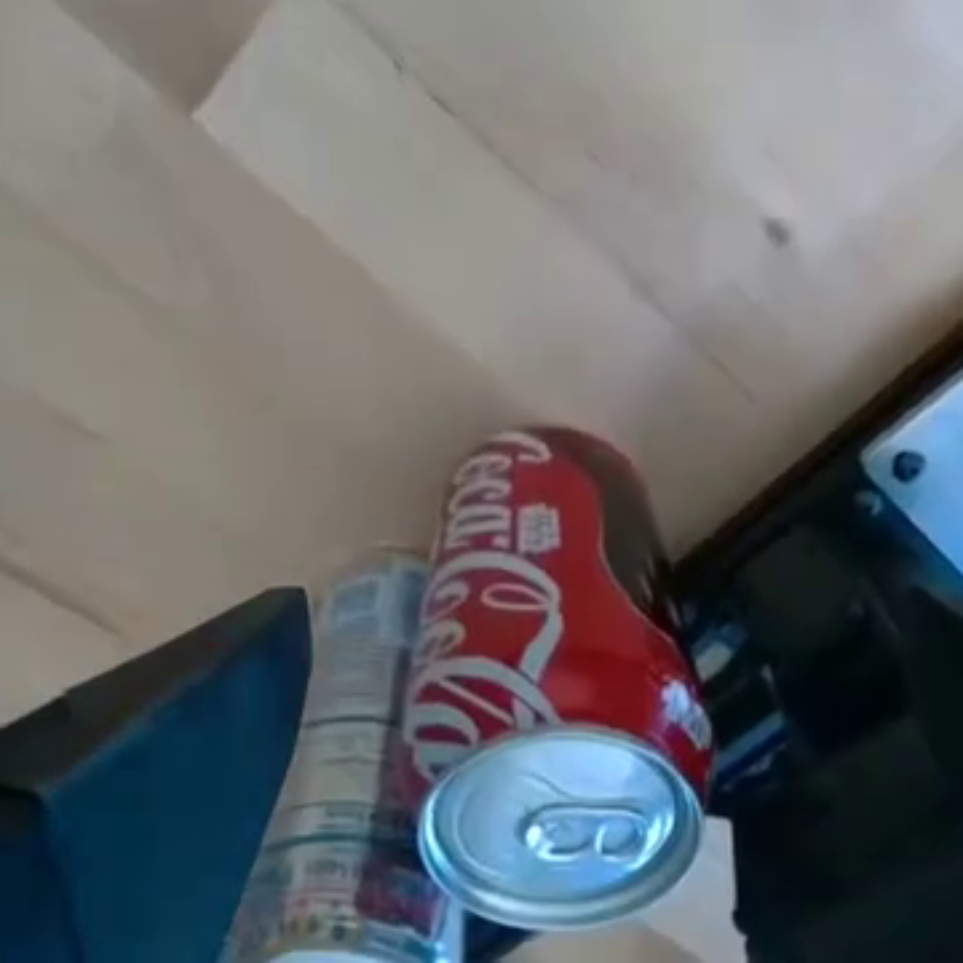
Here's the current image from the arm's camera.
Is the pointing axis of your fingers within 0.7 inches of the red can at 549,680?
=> no
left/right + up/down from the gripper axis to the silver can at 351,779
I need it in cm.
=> 5.5 centimetres to the left; 8.3 centimetres down
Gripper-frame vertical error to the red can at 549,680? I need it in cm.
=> 3.7 centimetres down
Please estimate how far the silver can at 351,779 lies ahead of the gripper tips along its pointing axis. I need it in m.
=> 0.071 metres
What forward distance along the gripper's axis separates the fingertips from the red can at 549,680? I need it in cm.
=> 4.4 centimetres
